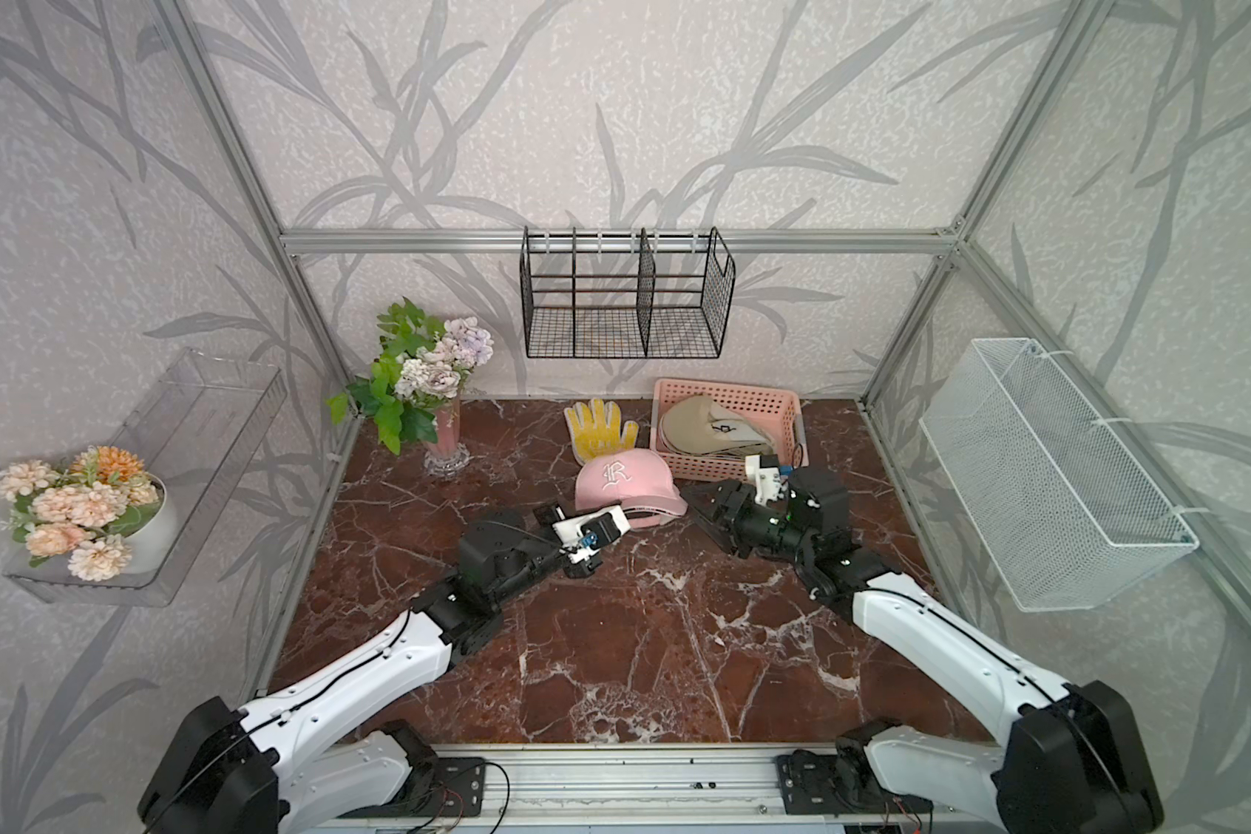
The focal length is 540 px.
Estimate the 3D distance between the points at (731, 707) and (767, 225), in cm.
80.6
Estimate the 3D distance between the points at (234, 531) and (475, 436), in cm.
46.5
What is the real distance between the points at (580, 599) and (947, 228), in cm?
91.0
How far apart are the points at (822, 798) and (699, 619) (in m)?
0.287
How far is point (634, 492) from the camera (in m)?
0.761
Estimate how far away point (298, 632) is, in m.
0.896
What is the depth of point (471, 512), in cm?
104.8
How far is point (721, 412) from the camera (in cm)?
116.9
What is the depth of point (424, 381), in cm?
84.7
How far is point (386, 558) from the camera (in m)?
0.981
